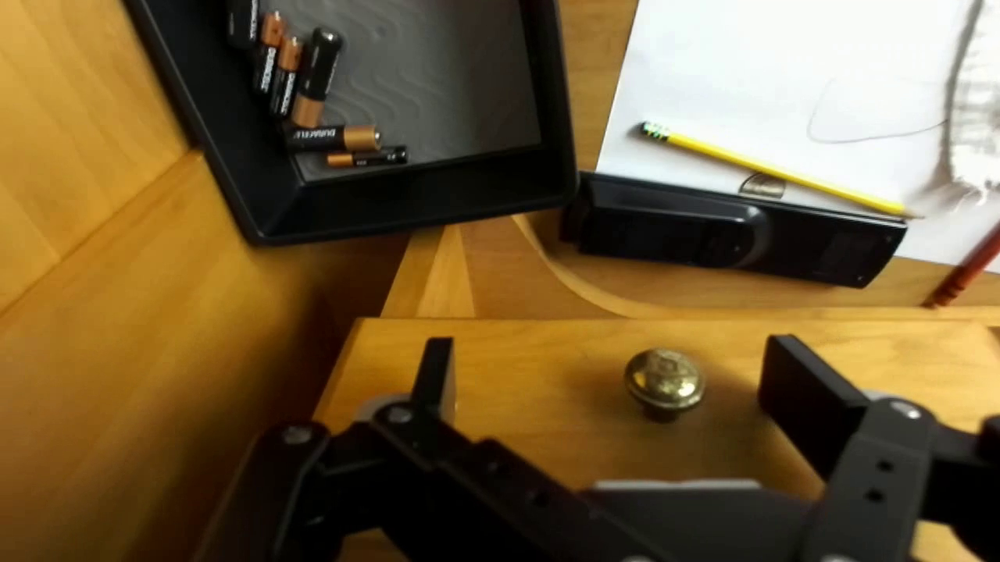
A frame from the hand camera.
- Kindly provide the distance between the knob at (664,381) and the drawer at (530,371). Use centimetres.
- 4.2 centimeters
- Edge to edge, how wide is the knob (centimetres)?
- Maybe 2.2 centimeters.
